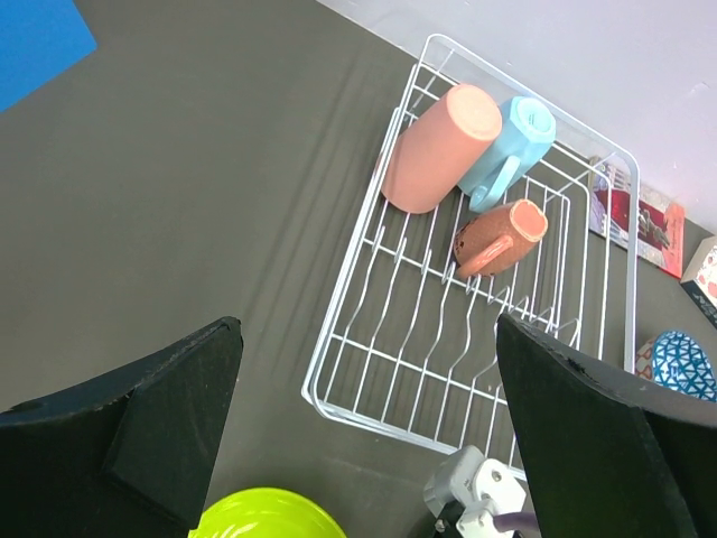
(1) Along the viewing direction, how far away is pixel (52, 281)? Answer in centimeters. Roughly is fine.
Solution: roughly 36 centimeters
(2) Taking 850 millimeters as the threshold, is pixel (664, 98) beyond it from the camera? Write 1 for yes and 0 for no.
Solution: 0
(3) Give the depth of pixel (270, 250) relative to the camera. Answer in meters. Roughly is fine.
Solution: roughly 0.44 meters
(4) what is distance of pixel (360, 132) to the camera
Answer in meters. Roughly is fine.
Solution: roughly 0.52 meters
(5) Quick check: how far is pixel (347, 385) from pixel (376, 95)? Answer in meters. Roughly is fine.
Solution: roughly 0.36 meters
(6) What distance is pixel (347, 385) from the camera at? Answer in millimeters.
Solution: roughly 426 millimeters
